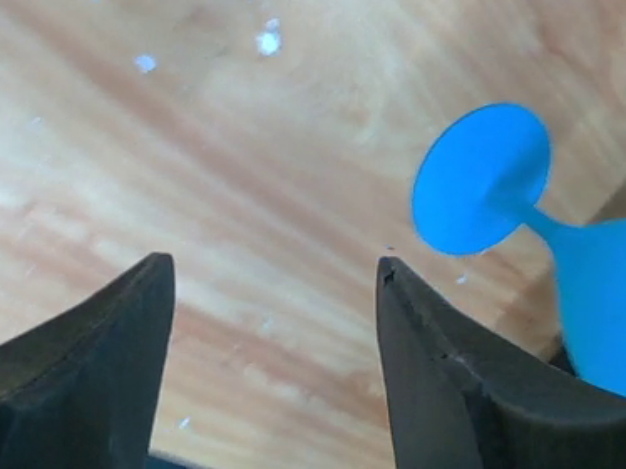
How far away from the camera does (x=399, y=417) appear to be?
0.403 feet

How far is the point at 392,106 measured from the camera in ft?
0.84

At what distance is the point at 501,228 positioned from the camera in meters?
0.32

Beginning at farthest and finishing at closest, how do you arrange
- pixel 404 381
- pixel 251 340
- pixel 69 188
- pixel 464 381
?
pixel 251 340 > pixel 69 188 > pixel 404 381 > pixel 464 381

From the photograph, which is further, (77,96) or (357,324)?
(357,324)

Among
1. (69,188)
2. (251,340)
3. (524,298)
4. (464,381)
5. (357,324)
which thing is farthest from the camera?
(524,298)

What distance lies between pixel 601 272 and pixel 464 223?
94 mm

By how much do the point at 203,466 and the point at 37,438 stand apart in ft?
0.84

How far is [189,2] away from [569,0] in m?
0.16

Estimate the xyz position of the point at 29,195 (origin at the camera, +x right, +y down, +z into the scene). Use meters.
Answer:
(-0.095, -0.013, 0.215)

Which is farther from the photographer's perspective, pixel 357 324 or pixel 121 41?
pixel 357 324

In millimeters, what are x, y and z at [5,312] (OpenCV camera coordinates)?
(-110, 28, 233)

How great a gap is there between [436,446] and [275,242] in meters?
0.18

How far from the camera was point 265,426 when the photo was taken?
319mm

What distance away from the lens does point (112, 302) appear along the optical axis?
0.367 ft

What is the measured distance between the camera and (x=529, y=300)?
0.35 metres

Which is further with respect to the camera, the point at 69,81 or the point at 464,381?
the point at 69,81

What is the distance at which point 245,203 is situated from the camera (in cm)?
25.2

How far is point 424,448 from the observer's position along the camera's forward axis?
0.10m

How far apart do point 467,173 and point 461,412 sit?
0.22m

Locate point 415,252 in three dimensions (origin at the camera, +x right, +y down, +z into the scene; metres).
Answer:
(0.047, 0.008, 0.302)

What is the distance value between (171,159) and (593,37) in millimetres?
191

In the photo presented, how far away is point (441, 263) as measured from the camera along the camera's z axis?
1.025 ft
